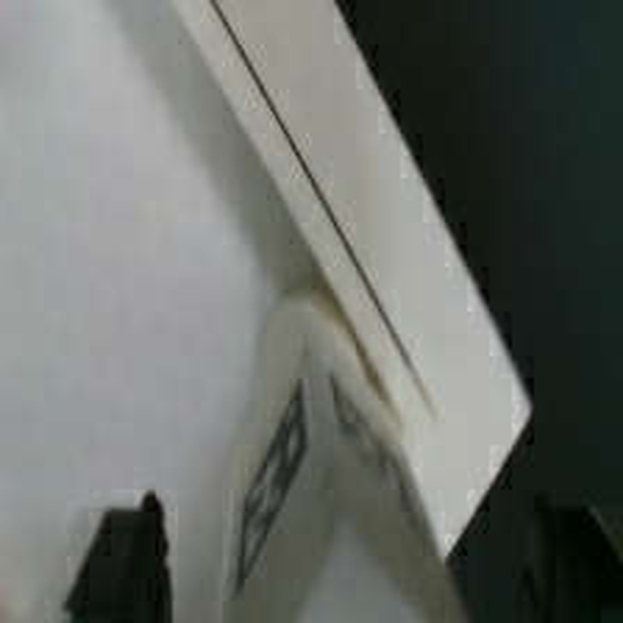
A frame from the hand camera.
1. Quick one: depth of the spot at column 515, row 34, in centimeters? Just the number.
14.2
2. Looking at this photo, what's the depth of the spot at column 34, row 557, in centimeters? Just the number.
14.8
3. Estimate the true distance between the spot at column 268, row 34 and the spot at column 515, row 34. [centimeters] Just the number.
8.4
4. From where this photo was taken, how far away is the spot at column 476, row 226, in centimeters? Just the number.
14.9
5. Please compare the spot at column 268, row 34 and the spot at column 599, row 140 and say which is nearer to the camera.
spot at column 268, row 34
6. Which sits in front relative to the camera, the spot at column 571, row 312 or the spot at column 426, row 235?
spot at column 426, row 235
